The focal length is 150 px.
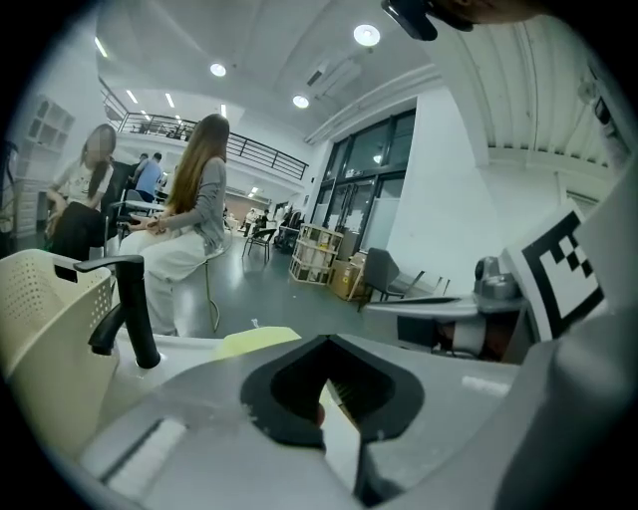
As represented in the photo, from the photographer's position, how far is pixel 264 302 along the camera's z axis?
141.3 cm

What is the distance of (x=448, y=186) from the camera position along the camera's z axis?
65.04 inches

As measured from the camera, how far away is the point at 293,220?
499.4cm

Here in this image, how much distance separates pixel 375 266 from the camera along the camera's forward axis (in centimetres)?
155.6

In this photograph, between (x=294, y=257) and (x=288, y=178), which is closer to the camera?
(x=294, y=257)

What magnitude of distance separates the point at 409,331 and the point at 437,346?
24 mm

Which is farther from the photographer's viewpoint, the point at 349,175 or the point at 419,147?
the point at 349,175

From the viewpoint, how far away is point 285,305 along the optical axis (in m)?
1.49

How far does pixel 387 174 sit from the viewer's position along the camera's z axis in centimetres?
287.3

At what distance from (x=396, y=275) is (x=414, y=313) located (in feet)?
4.78

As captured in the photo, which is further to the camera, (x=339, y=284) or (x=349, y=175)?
(x=349, y=175)

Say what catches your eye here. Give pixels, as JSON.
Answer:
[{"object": "yellow towel", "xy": [258, 342]}]

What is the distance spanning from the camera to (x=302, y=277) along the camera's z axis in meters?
2.32

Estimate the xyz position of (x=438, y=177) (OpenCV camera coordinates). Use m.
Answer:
(1.689, -1.238, 1.762)

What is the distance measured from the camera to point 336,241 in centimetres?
241.5

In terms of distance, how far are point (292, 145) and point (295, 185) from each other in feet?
5.50

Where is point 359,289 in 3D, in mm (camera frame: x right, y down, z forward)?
(511, 420, 2154)

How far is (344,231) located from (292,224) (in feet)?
6.58
